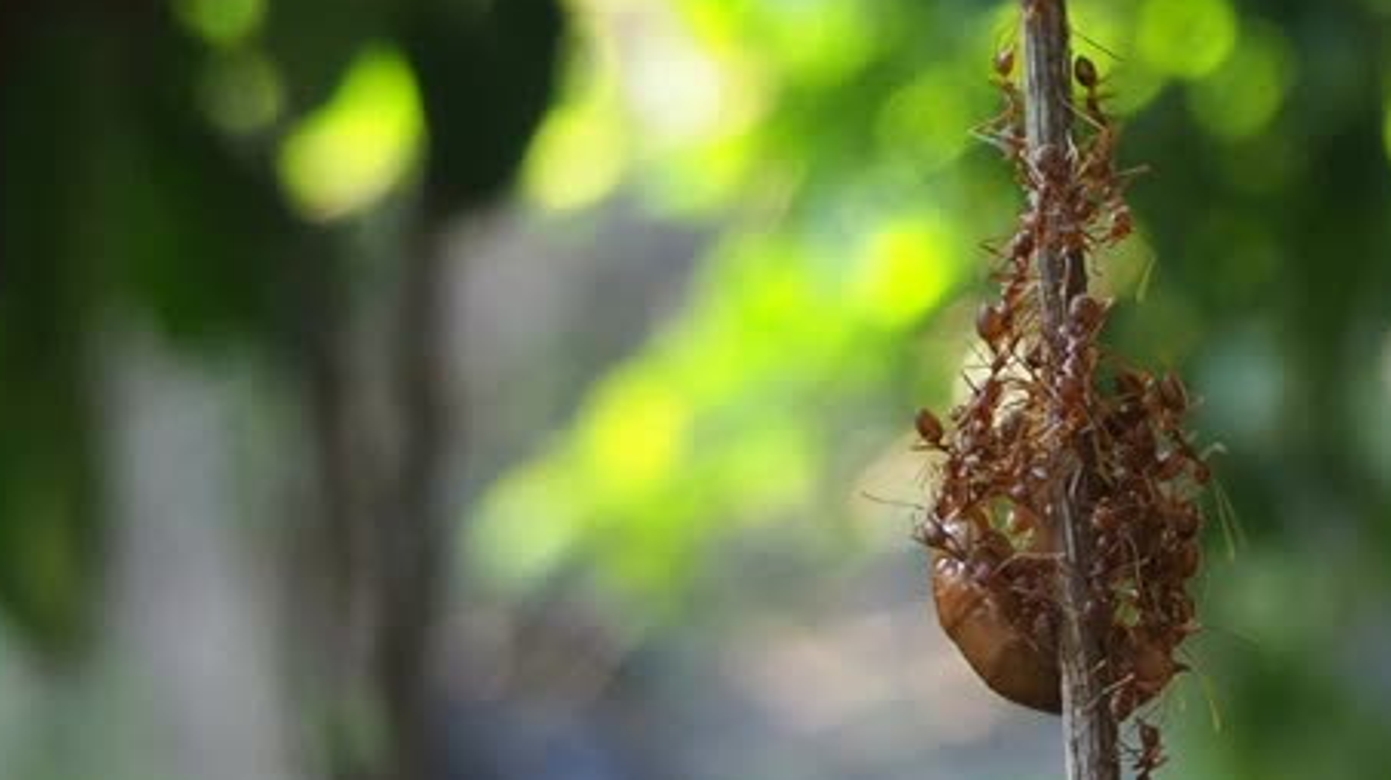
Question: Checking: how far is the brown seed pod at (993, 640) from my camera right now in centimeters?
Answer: roughly 27.1 cm

